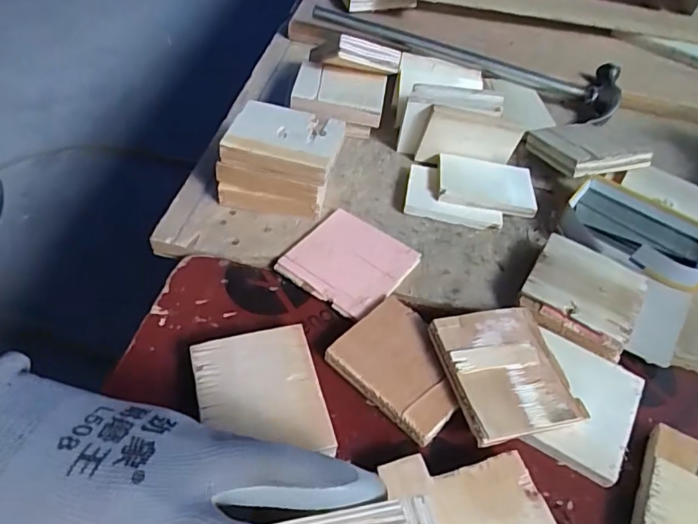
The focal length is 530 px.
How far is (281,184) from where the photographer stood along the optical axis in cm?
44.6

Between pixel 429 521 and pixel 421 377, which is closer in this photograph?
pixel 429 521

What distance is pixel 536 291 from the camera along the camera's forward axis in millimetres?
413

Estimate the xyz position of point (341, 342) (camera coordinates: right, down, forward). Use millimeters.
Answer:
(-5, 57, 374)

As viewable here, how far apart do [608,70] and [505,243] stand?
0.952 feet

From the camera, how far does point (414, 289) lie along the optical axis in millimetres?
430

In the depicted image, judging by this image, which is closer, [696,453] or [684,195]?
[696,453]

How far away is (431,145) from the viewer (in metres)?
0.520

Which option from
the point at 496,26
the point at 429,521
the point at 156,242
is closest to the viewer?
the point at 429,521

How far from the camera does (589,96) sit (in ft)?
1.981

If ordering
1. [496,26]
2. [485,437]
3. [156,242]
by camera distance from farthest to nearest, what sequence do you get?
[496,26]
[156,242]
[485,437]

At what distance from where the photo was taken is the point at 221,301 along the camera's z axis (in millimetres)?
404

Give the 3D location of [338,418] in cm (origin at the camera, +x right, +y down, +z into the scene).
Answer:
(-0.7, 10.6, 35.7)

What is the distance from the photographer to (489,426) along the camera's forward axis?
0.332 meters

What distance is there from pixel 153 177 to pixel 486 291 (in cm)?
113.4

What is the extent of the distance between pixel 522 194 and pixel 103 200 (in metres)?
1.125

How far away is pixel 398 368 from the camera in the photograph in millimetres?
368

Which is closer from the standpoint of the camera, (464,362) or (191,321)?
(464,362)

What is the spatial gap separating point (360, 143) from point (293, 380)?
28.9 centimetres

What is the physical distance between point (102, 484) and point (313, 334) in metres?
0.212

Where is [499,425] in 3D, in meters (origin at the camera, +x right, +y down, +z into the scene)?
(0.095, 0.104, 0.334)

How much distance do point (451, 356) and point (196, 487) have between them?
0.653ft

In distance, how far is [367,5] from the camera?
2.197 ft
